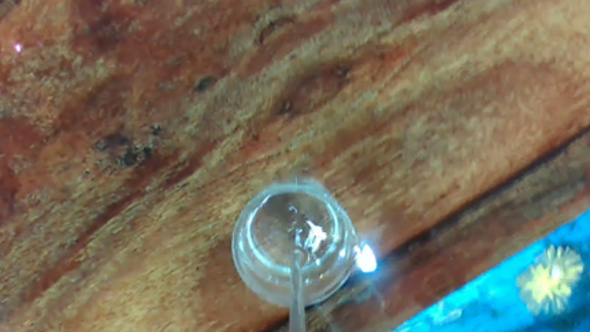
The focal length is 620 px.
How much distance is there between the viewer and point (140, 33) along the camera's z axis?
1.719ft

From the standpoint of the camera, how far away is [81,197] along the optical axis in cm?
53.4

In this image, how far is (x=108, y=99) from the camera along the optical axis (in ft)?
1.733

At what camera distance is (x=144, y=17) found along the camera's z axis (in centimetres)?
52.3

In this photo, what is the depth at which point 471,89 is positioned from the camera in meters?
0.529

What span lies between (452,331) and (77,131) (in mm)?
371

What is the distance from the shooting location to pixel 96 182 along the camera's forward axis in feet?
1.750

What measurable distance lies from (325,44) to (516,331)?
305mm

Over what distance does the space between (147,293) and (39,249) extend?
10.0cm

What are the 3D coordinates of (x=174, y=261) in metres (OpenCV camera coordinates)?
(-0.106, 0.084, 0.539)

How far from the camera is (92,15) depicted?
523 millimetres

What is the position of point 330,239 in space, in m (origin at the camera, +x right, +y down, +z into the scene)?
(0.030, 0.063, 0.522)

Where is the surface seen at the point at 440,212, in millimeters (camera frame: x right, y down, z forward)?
(127, 41, 537)

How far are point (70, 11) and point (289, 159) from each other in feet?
0.715

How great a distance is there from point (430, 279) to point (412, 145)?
0.120m

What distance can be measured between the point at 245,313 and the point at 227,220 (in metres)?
0.085

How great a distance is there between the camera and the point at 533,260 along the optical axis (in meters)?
0.541

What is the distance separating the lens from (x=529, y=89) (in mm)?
529
